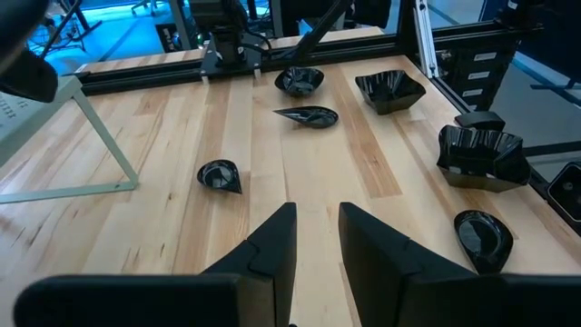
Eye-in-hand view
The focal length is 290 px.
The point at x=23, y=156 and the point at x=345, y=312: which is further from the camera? the point at x=23, y=156
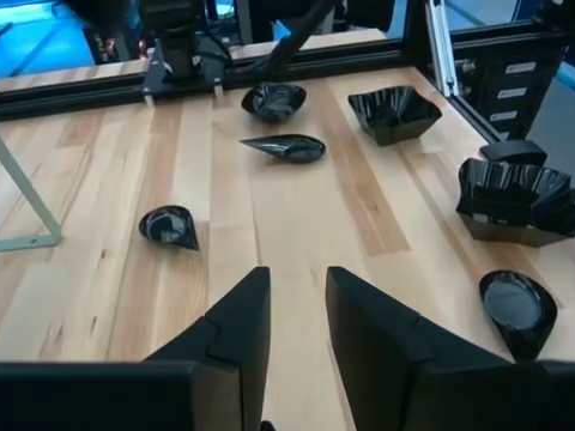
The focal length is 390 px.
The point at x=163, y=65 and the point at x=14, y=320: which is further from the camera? the point at x=163, y=65
